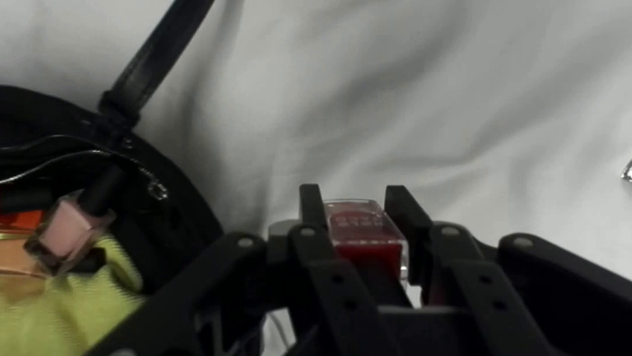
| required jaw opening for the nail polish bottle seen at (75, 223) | 31 mm |
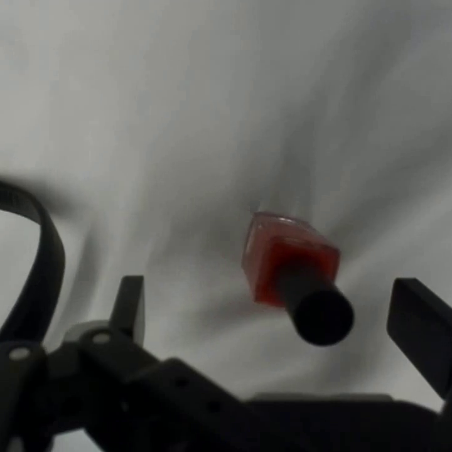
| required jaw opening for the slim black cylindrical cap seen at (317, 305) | 16 mm |
